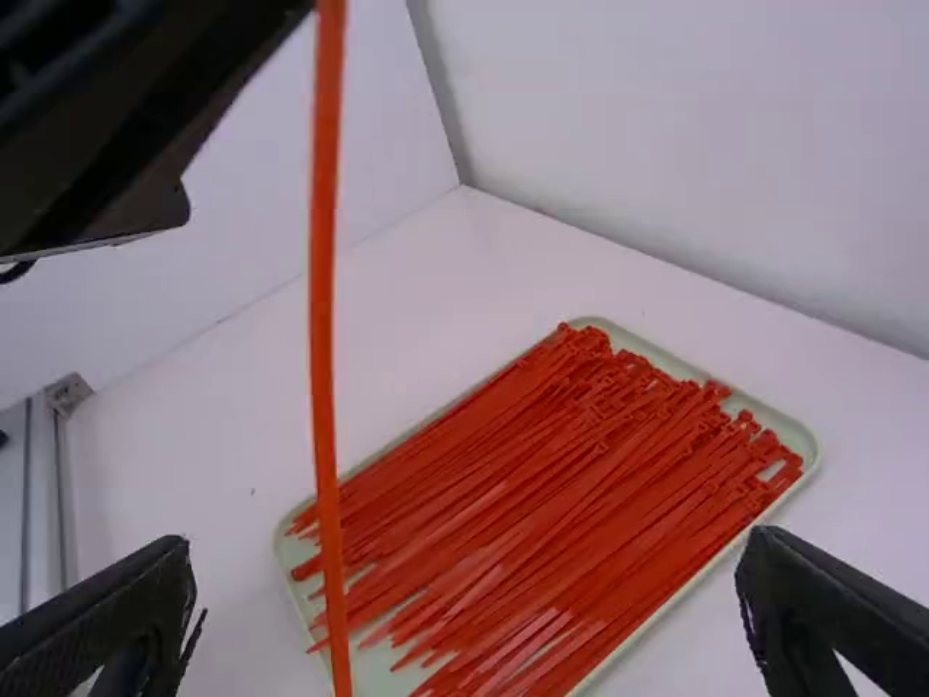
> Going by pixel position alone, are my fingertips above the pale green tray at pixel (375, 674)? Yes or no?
yes
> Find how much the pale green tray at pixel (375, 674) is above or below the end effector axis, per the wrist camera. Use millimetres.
285 millimetres down
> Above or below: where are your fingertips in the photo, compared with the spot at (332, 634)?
above
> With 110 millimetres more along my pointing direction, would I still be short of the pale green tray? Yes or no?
yes
